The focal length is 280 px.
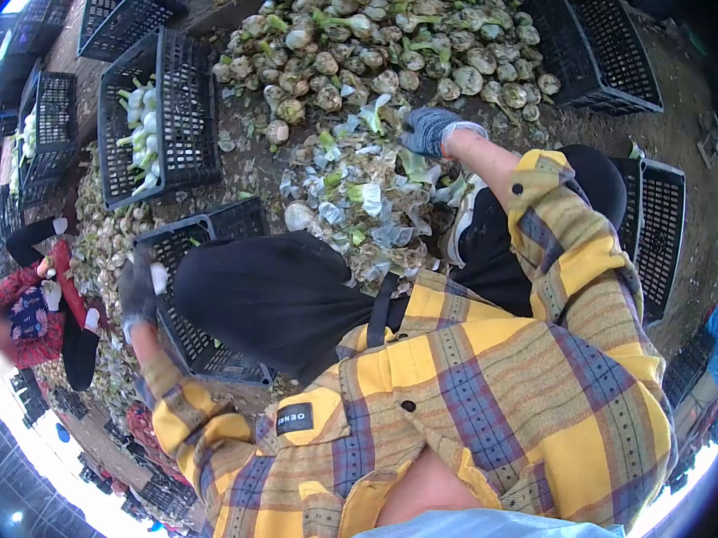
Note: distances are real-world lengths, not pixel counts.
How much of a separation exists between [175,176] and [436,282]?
0.575m

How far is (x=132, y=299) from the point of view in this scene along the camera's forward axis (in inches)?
11.09

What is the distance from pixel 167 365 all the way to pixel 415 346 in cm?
31.9

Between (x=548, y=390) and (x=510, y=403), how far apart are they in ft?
0.100

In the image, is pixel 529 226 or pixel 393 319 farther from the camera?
pixel 393 319

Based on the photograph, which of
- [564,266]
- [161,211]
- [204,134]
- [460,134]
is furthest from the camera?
[161,211]

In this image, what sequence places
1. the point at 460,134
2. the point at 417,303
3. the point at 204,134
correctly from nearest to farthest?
the point at 460,134
the point at 417,303
the point at 204,134

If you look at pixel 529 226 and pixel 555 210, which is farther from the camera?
pixel 529 226

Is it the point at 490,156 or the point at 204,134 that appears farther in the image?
the point at 204,134

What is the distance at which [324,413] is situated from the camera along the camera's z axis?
22.5cm

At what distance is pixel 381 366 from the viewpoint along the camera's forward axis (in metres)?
0.267

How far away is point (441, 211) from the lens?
639mm

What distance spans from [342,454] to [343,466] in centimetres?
1.1

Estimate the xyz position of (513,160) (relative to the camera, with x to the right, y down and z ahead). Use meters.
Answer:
(0.179, -0.122, 0.262)

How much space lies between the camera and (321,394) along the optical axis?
0.240 metres

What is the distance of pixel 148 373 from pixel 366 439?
0.292m

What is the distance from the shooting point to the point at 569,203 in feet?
0.685

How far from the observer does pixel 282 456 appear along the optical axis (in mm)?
194

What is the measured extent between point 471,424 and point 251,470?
20.1cm

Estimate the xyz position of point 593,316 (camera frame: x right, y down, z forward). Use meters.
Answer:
(0.193, 0.039, 0.161)

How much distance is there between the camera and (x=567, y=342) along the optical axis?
15.4cm

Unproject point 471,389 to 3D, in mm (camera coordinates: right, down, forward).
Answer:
(93, 98, 197)

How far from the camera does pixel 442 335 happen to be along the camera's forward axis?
0.849 feet
